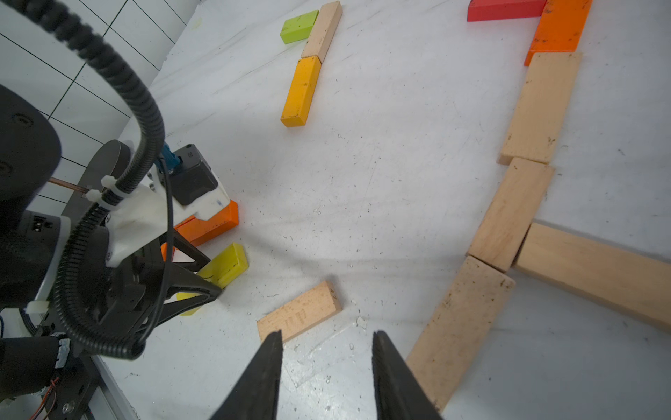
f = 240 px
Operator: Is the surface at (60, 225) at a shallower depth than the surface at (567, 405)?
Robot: No
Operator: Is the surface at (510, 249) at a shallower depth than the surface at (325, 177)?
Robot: Yes
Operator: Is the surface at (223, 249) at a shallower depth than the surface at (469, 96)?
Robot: No
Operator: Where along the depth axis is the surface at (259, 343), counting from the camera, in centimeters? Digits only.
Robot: 21.7
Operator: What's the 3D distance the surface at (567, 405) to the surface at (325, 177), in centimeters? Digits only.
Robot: 22.4
